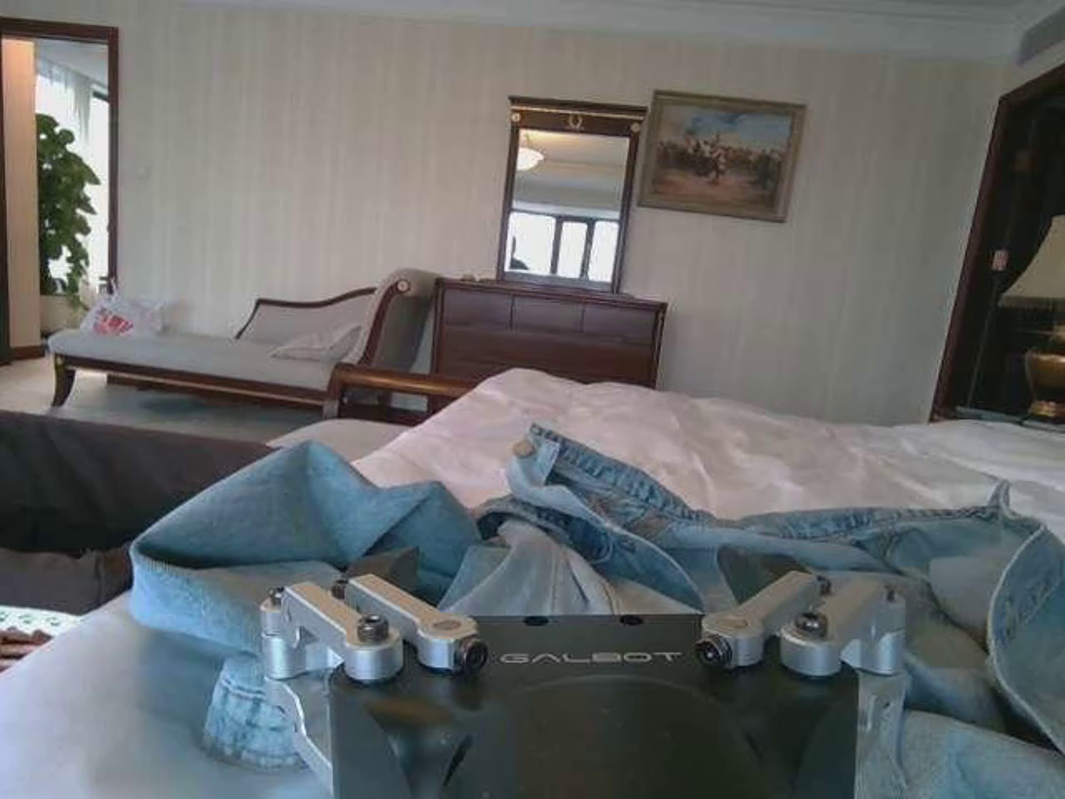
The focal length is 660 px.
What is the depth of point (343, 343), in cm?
320.1
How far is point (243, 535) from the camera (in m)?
0.336
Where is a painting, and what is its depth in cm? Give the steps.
Pixel: (719, 157)
Endpoints: (648, 147), (794, 163)
Size in pixels = sqrt((794 - 648)**2 + (163 - 147)**2) = 147 px
Real size ~ 77.9 cm
Depth = focal length * real size / size in pixels = 660 * 77.9 / 147 = 349.8 cm
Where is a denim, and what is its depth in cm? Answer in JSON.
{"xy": [589, 536], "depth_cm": 54.9}
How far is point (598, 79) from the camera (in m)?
3.518
